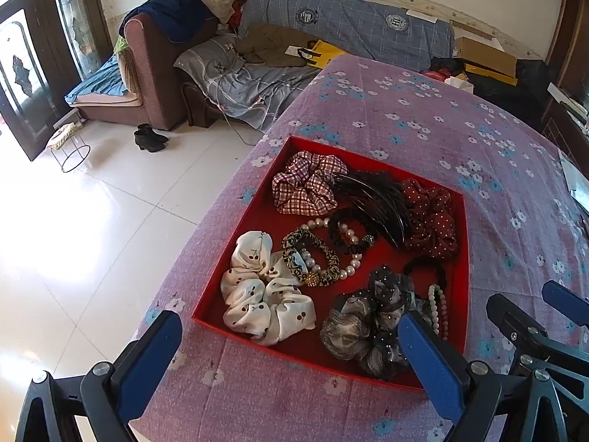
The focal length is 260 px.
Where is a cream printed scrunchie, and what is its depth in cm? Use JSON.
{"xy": [272, 310], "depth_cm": 20.1}
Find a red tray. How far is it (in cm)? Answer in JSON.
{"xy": [303, 348], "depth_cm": 20.1}
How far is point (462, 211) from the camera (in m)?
0.26
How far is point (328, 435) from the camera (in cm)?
16.7
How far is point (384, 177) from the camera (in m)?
0.26
